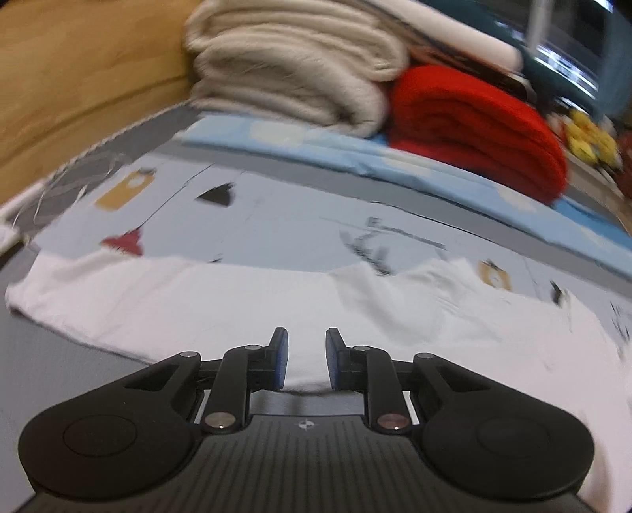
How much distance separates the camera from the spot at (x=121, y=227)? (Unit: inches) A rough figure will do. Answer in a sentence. From the lens, the spot at (x=121, y=227) is about 14 inches away.
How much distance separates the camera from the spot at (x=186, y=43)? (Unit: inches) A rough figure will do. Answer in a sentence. From the lens, the spot at (x=186, y=43) is about 25 inches away.
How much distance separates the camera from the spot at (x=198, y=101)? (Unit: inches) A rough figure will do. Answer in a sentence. From the lens, the spot at (x=198, y=101) is about 28 inches away.
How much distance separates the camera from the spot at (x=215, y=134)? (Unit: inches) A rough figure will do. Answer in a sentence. From the lens, the spot at (x=215, y=134) is about 23 inches away.
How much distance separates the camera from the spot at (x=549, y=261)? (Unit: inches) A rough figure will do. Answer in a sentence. From the lens, the spot at (x=549, y=261) is about 18 inches away.
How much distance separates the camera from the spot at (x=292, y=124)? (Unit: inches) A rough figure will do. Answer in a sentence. From the lens, the spot at (x=292, y=124) is about 26 inches away.
